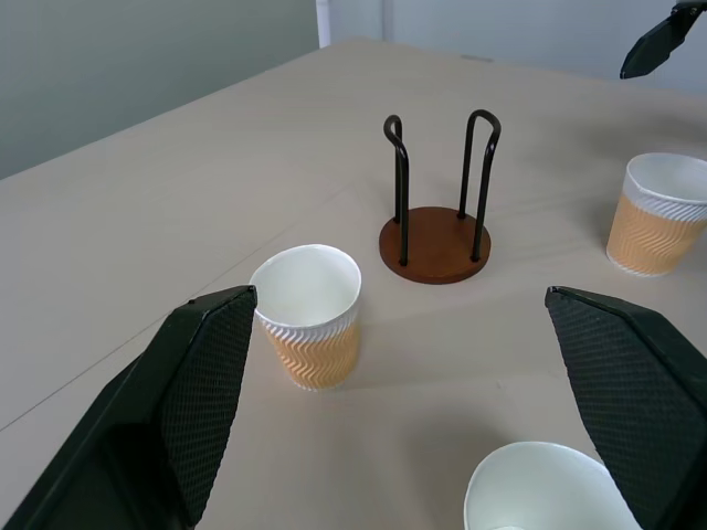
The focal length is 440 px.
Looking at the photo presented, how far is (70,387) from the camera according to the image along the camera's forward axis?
0.336 meters

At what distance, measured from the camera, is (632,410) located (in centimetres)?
7.2

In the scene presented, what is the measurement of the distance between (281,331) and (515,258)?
239mm

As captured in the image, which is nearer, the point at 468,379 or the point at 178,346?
the point at 178,346

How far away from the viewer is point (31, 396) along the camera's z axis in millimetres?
333

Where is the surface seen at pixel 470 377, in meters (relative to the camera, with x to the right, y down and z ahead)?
(0.084, 0.080, 0.315)

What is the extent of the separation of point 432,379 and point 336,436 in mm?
80

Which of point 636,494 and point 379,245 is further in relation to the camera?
point 379,245

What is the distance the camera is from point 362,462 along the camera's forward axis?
279 mm

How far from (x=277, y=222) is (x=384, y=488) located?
292 mm

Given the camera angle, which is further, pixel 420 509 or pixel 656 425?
pixel 420 509

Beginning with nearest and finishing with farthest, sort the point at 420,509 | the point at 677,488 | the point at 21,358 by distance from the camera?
the point at 677,488 < the point at 420,509 < the point at 21,358

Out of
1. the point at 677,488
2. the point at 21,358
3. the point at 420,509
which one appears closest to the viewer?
the point at 677,488

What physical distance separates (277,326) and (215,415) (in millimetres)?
177

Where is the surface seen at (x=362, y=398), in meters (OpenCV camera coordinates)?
(0.006, 0.094, 0.313)

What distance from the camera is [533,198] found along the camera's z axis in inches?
17.85

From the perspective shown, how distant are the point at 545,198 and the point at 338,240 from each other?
219 millimetres

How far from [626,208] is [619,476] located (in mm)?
325

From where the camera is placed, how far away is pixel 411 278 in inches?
15.13

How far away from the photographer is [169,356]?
0.066 metres

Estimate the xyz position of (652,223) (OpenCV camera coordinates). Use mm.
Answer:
(228, -33, 330)

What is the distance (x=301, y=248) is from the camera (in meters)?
0.292

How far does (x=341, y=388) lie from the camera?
0.318 metres
